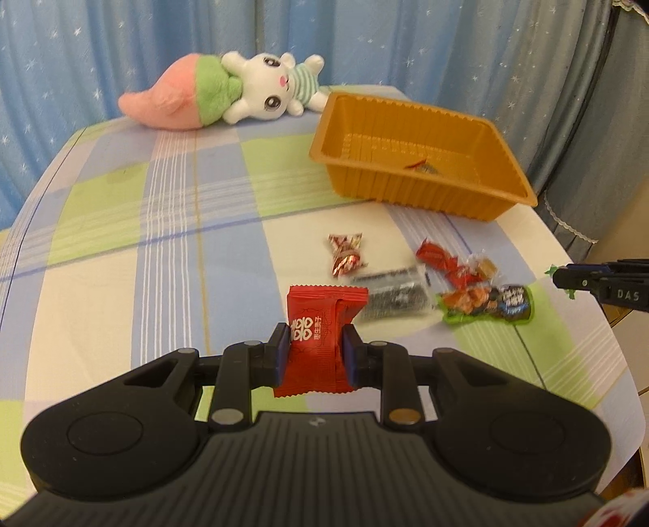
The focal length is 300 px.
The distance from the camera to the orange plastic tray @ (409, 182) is 31.7 centimeters.
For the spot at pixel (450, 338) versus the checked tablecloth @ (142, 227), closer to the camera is the spot at pixel (450, 338).
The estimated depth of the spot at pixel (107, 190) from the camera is 36.6 centimeters.
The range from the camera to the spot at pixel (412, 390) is 7.1 centimeters.
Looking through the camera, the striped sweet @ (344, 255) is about 29.5 centimeters away.
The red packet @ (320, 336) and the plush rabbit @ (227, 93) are 43.7 centimeters apart.
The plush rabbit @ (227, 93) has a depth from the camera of 42.1 centimeters.
